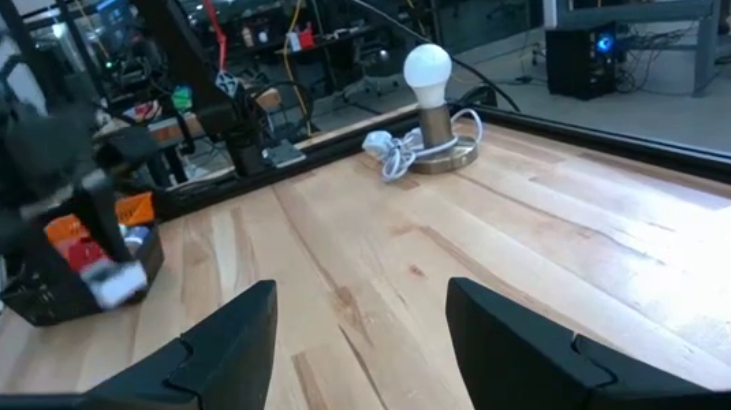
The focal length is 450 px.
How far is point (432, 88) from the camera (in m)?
0.582
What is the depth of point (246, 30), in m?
3.749
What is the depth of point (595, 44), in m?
2.969
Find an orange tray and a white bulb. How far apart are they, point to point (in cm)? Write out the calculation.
Orange tray: at (135, 212), depth ≈ 58.1 cm
White bulb: at (428, 62), depth ≈ 57.4 cm
Offset in the image plane ≈ 42.6 cm
Depth offset = 58.1 - 57.4 = 0.7 cm
Distance = sqrt(offset in the image plane^2 + depth offset^2) = sqrt(42.6^2 + 0.7^2) = 42.6 cm
